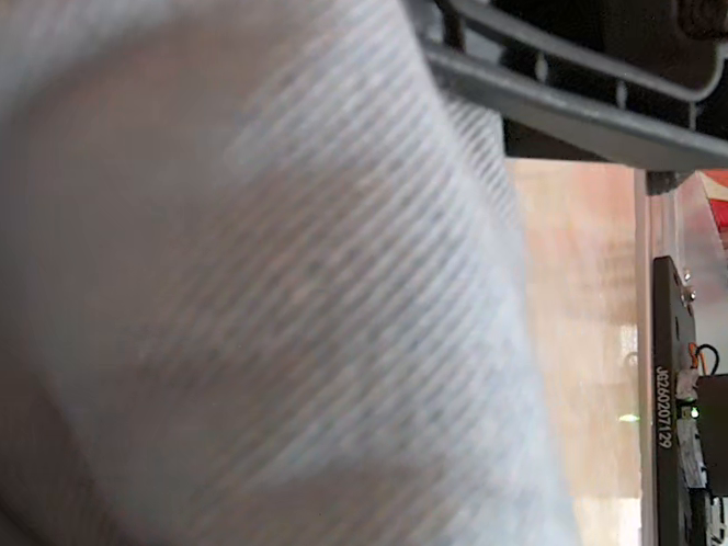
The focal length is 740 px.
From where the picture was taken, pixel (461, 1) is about 7.7 cm away.
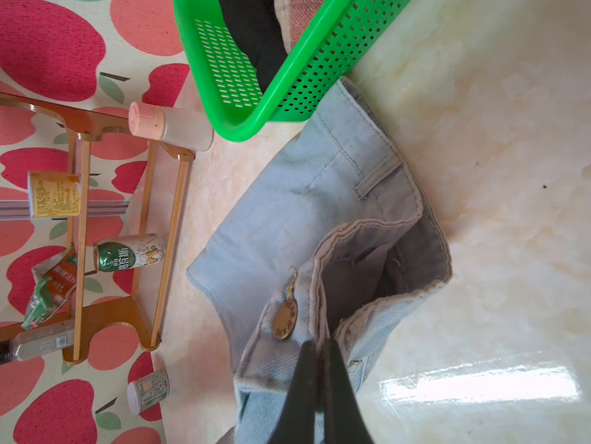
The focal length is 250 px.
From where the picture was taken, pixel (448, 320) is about 20.2 cm away.
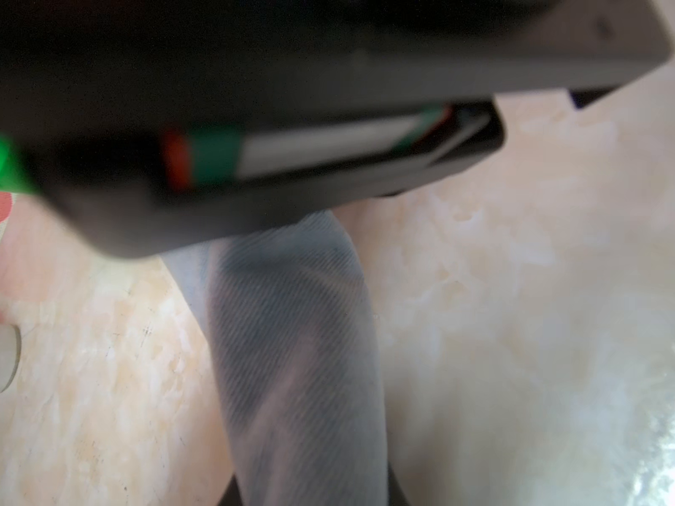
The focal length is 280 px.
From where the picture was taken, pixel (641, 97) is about 10.4 cm away.
